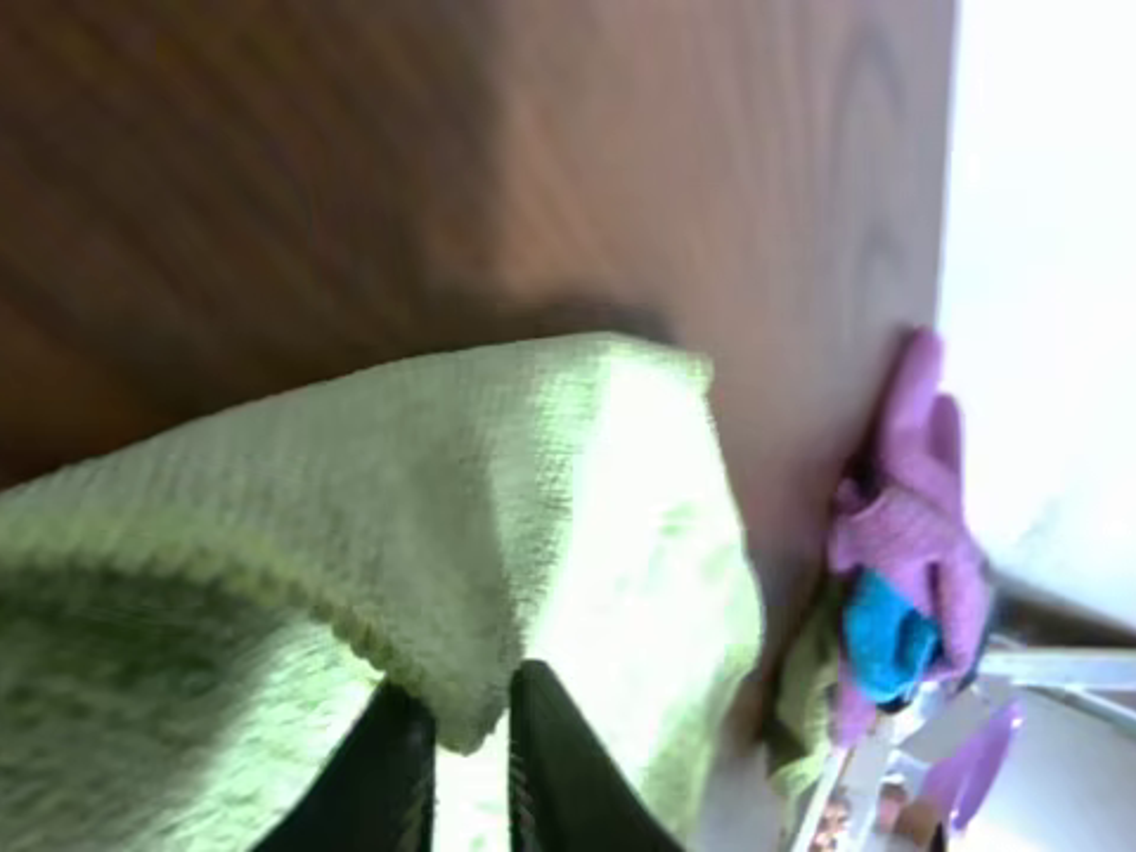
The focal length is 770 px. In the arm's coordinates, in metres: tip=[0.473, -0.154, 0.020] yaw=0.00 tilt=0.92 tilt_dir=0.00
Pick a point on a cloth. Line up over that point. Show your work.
Cloth: pixel (67, 682)
Spot straight below the gripper: (307, 609)
Gap right in the picture ≈ -0.034 m
Gap up in the picture ≈ 0.015 m, ignoring height (the point only appears below the landing spot because of the viewpoint)
Picture right, in the arm's axes = (cos(yaw), sin(yaw)) = (cos(0.00), sin(0.00)) = (1.000, 0.000)
Picture up, in the arm's axes = (-sin(yaw), cos(yaw)) = (0.000, 1.000)
Move = gap right * picture right + gap up * picture up = -0.034 * (1.000, 0.000) + 0.015 * (0.000, 1.000) = (-0.034, 0.015) m
New position = tip + move = (0.473, -0.154) + (-0.034, 0.015) = (0.439, -0.139) m
Distance to move = sqrt((-0.034)^2 + 0.015^2) = 0.037 m
Lined up before moving (within 0.02 m)? 0.037 >= 0.02, so no
